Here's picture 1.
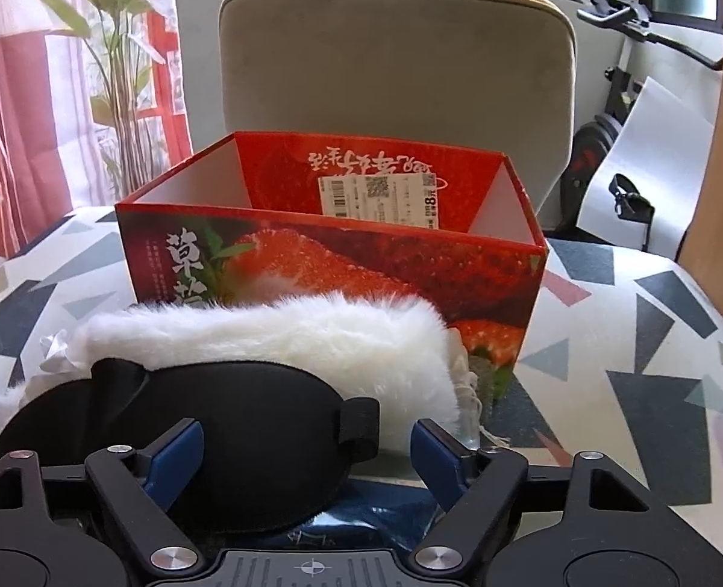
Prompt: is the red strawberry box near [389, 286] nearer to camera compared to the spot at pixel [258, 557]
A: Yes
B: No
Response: B

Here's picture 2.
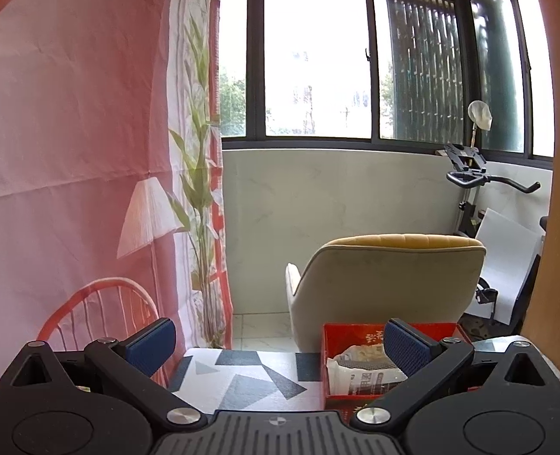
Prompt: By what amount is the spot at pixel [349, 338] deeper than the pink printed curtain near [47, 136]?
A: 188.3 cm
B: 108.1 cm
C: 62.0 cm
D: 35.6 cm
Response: D

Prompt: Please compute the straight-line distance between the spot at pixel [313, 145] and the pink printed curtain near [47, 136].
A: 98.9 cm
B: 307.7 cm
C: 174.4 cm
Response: C

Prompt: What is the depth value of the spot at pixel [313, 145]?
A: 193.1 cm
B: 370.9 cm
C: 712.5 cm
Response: A

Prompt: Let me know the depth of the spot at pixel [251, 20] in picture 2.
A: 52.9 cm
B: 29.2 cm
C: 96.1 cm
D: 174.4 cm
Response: D

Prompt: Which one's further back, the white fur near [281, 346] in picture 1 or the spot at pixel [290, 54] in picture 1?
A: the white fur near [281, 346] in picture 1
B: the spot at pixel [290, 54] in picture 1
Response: B

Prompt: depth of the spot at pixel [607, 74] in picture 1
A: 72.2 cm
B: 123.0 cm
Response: B

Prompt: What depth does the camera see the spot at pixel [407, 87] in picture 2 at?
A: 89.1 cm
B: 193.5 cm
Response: B

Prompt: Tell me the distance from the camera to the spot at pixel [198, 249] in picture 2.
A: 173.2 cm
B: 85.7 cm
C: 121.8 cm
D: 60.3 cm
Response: B

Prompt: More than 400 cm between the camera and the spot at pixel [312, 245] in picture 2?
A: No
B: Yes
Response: A

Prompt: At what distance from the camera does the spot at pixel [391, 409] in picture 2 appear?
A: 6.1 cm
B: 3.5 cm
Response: A

